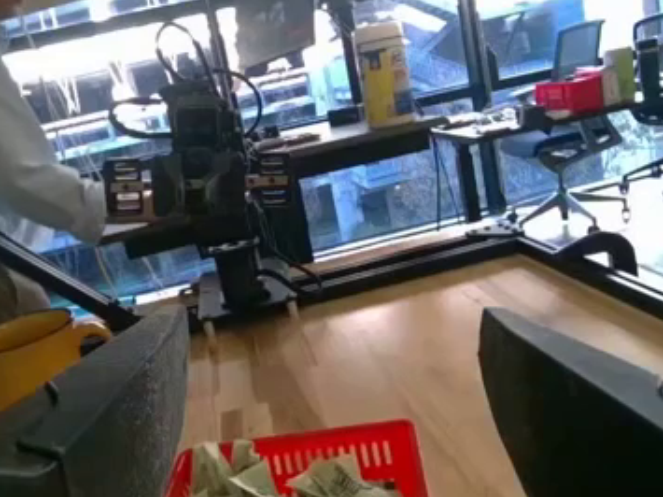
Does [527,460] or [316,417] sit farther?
[316,417]

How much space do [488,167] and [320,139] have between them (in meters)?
1.453

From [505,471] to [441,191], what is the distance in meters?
2.814

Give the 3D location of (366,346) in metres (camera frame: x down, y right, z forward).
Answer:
(0.100, 0.035, 0.634)

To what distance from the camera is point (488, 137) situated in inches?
94.28

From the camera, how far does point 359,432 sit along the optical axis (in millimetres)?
385

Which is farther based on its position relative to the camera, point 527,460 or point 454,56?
point 454,56

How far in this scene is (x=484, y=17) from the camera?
10.691ft

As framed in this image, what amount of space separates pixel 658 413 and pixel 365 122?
4.571 feet

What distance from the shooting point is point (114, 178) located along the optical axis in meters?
0.576

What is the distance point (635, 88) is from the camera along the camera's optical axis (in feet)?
8.691

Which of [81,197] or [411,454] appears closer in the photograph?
[411,454]

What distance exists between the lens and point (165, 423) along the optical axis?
0.293ft

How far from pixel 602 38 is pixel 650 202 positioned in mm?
876

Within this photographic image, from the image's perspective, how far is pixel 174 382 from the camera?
94mm

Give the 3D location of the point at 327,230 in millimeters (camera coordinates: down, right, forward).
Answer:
(-94, -26, 3163)

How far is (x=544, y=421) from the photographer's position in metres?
0.088

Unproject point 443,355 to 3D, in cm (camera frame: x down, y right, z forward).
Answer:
(10.0, 10.3, 58.1)

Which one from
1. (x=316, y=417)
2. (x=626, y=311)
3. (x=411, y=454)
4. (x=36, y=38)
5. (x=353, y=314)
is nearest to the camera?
(x=411, y=454)

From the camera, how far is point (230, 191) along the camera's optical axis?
1.881 feet

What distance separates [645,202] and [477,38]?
1219mm

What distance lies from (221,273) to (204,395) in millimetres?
198

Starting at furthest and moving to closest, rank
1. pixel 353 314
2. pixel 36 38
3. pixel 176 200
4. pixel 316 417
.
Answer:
pixel 36 38
pixel 353 314
pixel 176 200
pixel 316 417
